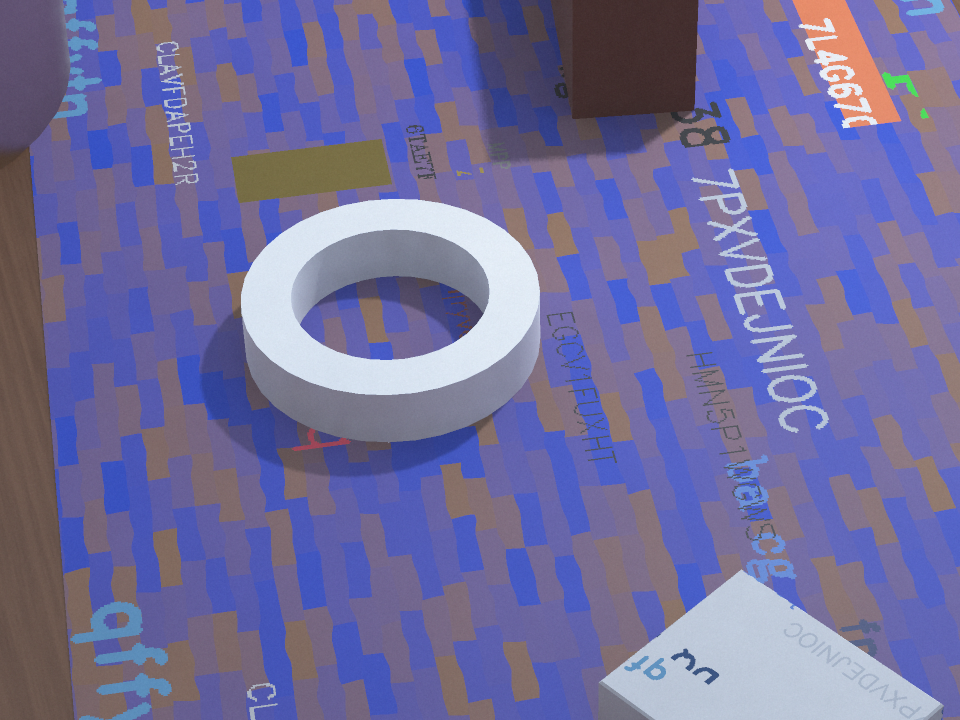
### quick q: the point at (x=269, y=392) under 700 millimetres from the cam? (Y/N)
N

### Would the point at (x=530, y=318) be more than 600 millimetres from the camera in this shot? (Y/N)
Y

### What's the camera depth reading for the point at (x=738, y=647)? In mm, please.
911

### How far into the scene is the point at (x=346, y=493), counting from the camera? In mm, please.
1009

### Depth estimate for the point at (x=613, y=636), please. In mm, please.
955

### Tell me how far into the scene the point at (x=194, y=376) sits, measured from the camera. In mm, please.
1058

